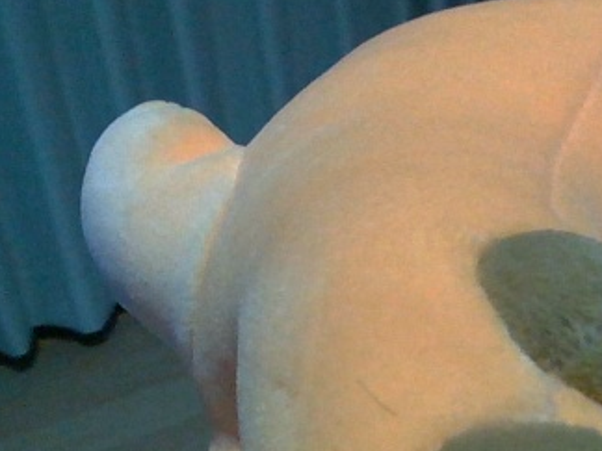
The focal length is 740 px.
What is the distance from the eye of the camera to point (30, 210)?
1168 mm

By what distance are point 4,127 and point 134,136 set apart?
1.04 metres

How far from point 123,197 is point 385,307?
9.8cm

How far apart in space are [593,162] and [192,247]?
0.224 ft

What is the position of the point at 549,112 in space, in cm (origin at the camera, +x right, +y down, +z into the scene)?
(4.1, -1.9, 12.2)

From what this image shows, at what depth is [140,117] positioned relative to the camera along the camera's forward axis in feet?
0.58

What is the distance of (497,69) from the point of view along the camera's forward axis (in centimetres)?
12.8

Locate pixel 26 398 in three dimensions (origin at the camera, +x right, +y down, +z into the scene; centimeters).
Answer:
(-41.9, 26.6, 115.0)

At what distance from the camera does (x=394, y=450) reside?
0.06m

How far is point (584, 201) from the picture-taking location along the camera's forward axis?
104 millimetres

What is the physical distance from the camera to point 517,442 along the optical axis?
5.8cm

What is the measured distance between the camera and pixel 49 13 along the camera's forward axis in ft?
3.60

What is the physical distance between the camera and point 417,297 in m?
0.07

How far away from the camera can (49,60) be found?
111.3 centimetres

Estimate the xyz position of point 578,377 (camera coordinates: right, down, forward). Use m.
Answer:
(0.025, 0.014, 0.064)
